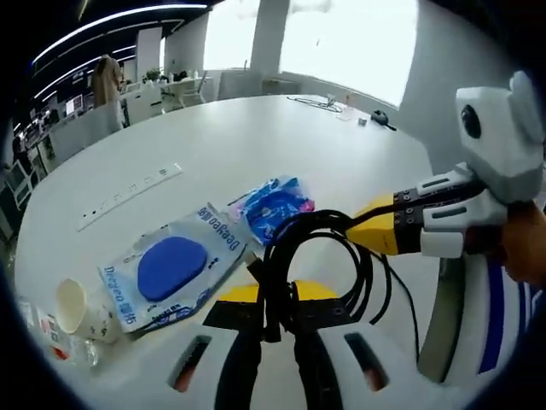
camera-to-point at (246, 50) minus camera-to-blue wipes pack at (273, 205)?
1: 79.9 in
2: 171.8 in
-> 1
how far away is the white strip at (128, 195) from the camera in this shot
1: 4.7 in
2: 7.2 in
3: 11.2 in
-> 3
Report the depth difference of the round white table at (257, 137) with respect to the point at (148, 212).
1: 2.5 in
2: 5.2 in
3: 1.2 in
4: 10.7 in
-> 4
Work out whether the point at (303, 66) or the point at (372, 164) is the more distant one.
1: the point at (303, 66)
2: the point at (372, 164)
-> 1
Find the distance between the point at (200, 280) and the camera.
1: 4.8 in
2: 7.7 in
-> 2
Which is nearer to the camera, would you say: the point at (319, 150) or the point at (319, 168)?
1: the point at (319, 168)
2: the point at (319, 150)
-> 1
